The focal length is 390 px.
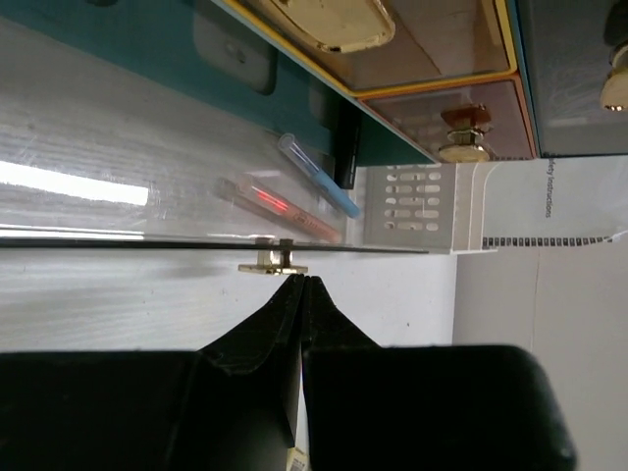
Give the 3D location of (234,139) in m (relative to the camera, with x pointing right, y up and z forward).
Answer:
(-0.050, 0.062, 0.233)

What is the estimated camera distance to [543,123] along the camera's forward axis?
0.208m

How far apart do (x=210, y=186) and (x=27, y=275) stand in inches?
3.94

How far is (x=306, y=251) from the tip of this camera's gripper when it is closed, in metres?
0.161

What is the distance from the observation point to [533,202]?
1.695ft

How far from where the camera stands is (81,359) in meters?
0.034

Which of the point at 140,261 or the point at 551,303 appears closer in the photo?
the point at 140,261

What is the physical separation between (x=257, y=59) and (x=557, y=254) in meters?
0.716

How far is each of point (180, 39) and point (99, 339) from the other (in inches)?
5.96

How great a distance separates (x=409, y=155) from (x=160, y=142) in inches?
8.29

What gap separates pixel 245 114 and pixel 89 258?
125 mm

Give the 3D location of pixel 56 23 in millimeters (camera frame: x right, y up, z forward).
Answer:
(-102, 85, 149)

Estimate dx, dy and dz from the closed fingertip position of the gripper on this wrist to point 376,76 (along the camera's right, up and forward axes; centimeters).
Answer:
(3.1, 8.5, 1.0)

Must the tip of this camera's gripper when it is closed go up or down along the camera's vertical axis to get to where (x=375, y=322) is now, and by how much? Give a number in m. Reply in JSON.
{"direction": "down", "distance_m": 0.077}

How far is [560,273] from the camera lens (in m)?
0.729

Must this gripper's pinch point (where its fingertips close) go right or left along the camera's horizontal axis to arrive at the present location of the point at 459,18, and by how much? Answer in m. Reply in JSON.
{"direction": "right", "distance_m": 0.049}

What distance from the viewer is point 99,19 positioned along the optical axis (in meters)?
0.161

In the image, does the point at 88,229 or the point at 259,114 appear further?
the point at 259,114

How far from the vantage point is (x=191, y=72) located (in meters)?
0.202

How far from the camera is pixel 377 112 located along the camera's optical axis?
0.202 meters

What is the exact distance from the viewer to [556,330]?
72.9cm

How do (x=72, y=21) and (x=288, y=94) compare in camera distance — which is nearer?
(x=72, y=21)

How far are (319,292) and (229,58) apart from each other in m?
0.168

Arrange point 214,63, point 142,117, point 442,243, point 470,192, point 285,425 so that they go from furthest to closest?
point 470,192 > point 442,243 > point 214,63 > point 142,117 > point 285,425

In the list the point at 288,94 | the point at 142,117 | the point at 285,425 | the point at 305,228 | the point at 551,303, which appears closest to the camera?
the point at 285,425

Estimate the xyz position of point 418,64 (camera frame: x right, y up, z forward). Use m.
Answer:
(0.039, 0.068, 0.146)

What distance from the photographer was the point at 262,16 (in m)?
0.121
